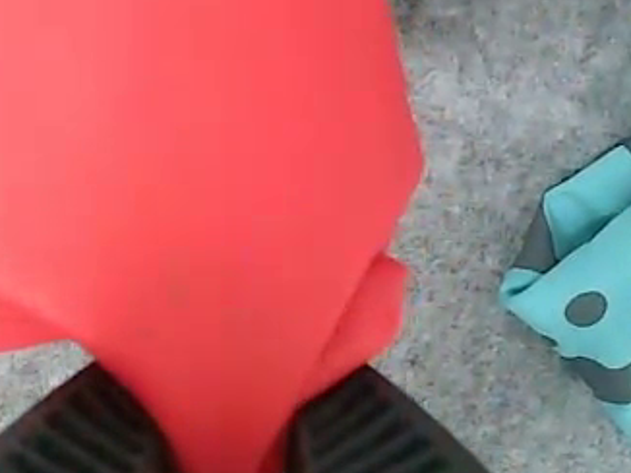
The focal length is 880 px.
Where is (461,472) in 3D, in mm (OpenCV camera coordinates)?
(16, 25, 98)

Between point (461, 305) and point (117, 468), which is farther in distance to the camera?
point (461, 305)

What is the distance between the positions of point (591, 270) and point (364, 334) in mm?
134

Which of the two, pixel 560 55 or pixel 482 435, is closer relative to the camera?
pixel 560 55

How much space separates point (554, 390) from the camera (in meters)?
0.273

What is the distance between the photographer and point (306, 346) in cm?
11.1

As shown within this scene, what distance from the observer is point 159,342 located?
110 millimetres

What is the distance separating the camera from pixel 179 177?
10.4 cm

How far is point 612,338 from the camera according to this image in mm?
239

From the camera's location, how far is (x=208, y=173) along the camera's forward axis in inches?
4.11

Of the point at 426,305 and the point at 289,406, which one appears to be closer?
the point at 289,406

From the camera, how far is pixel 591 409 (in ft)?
0.908

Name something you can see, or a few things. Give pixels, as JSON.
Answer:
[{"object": "red shirt", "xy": [150, 107]}]

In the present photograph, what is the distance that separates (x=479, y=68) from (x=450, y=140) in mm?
21

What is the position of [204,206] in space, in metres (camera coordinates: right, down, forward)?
(-0.013, -0.004, 0.105)

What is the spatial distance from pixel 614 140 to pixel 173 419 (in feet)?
0.575

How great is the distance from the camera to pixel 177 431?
0.372 feet

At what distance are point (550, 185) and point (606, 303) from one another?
3.6 cm
